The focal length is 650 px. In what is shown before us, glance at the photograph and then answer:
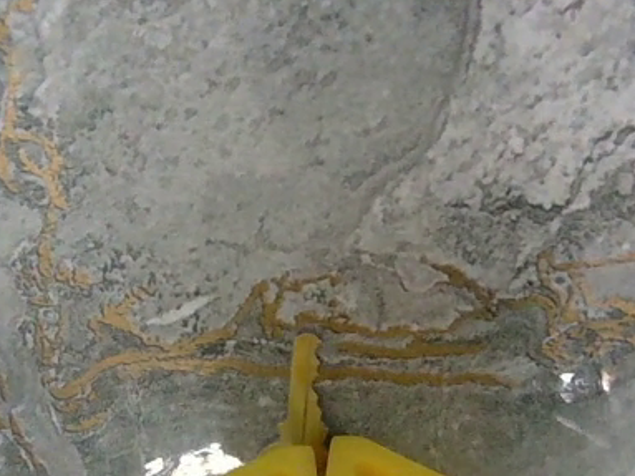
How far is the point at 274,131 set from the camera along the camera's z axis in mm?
81

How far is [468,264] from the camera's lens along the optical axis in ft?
0.276

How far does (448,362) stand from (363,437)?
1.7 cm

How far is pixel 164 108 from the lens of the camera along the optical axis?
0.267ft

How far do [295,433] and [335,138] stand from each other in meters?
0.044

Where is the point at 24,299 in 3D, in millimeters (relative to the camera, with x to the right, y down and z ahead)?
(-42, 9, 92)

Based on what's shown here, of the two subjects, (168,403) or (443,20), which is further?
(168,403)

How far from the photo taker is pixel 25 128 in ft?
0.276

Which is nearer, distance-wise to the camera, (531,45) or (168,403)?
(531,45)

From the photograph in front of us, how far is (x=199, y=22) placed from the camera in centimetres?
7.8

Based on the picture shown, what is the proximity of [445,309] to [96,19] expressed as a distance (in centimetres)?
5.8

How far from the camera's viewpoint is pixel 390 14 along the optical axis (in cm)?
7.5

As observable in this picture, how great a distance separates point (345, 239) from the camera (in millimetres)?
85

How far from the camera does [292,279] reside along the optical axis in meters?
0.087

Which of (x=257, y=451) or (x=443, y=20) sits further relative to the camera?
(x=257, y=451)

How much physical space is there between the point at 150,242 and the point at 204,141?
1.6 cm

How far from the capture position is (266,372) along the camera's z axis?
3.63 inches

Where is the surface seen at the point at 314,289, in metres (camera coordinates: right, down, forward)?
(0.000, 0.007, 0.087)

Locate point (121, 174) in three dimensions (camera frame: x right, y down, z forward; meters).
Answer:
(-0.026, -0.008, 0.085)

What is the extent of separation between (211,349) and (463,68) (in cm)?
5.0
